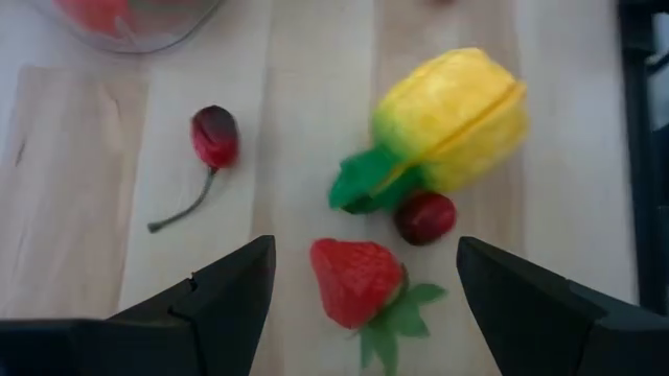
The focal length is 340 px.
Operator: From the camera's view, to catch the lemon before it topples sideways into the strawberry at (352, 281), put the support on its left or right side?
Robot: left
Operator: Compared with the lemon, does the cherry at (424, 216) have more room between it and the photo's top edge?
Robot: yes
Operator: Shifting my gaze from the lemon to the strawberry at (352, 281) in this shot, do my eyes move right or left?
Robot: left
